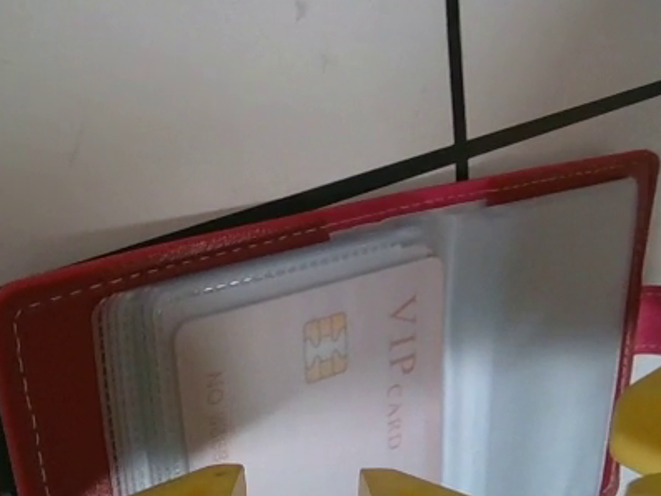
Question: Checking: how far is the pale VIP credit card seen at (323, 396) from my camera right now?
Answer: 4.6 inches

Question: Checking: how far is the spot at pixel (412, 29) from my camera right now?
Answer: 4.9 inches

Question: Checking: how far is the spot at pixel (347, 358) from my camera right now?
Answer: 4.6 inches

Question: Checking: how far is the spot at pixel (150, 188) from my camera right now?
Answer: 3.9 inches

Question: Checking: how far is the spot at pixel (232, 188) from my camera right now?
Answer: 4.3 inches

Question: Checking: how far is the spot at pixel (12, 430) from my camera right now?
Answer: 3.5 inches

